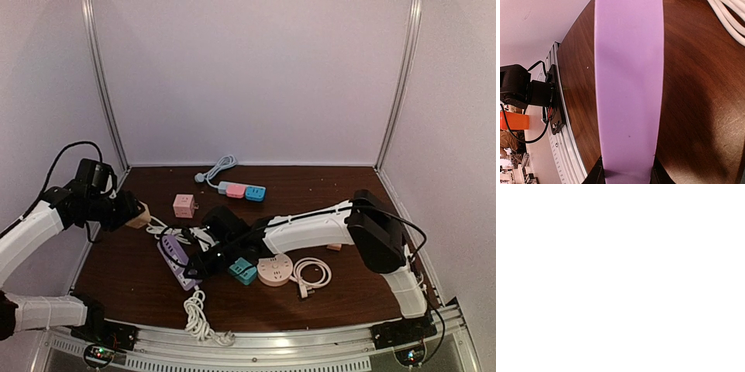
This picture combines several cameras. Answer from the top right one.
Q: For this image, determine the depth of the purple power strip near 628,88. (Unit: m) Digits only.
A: 0.060
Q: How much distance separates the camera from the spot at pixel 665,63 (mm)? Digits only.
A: 136
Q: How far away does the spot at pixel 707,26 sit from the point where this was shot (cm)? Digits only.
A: 10.8
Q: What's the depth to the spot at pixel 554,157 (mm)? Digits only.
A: 269
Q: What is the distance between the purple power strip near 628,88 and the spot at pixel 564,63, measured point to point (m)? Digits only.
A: 0.306
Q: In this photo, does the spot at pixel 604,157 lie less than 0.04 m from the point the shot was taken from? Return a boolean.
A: false
